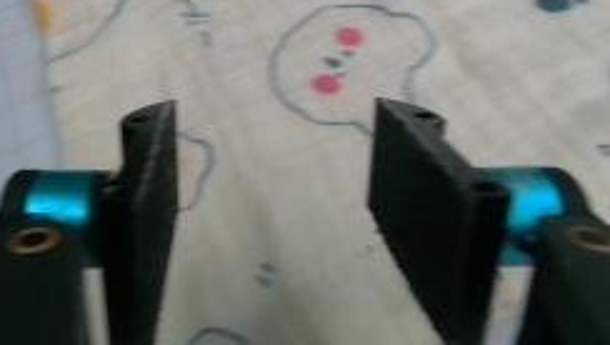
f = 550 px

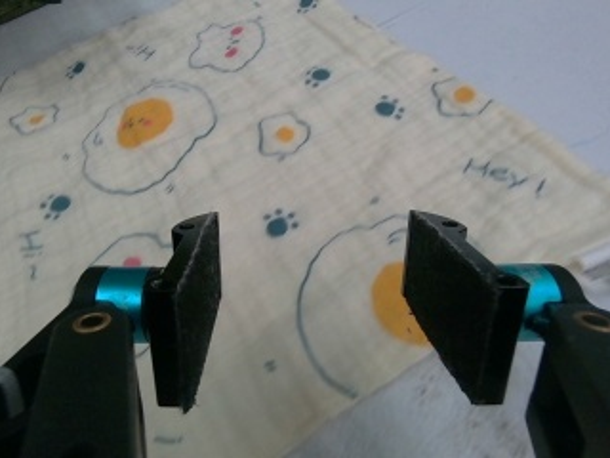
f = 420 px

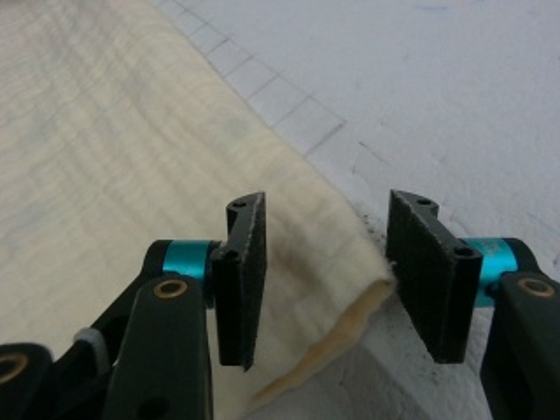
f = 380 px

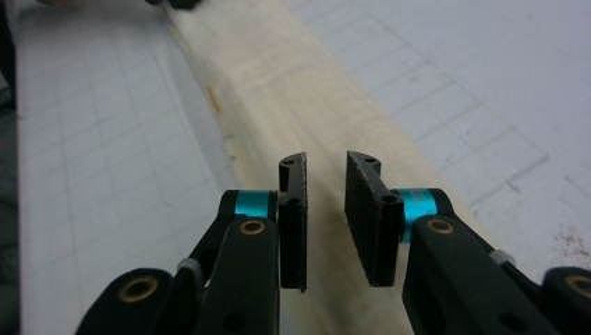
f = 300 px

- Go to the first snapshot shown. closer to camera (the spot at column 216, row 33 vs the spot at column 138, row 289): spot at column 138, row 289
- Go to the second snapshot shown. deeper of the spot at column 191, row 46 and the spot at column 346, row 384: spot at column 191, row 46
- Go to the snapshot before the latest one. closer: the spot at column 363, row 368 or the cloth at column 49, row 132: spot at column 363, row 368
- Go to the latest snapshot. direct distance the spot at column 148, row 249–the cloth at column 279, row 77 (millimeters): 115
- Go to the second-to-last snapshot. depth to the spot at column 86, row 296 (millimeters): 116
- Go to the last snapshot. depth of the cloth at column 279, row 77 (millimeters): 178
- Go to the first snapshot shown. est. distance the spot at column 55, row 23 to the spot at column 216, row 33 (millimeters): 66
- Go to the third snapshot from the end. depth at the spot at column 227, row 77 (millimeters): 245
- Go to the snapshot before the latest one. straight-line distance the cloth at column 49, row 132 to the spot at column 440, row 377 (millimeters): 182
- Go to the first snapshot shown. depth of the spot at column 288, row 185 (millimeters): 152
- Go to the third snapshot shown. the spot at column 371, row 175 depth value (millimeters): 122
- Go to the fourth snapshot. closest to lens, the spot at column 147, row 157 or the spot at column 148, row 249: spot at column 148, row 249
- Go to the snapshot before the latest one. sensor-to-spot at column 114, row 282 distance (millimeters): 114
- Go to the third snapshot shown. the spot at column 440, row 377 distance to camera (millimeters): 90
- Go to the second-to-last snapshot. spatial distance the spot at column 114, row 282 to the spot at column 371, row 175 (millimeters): 85
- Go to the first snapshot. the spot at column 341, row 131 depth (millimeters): 161
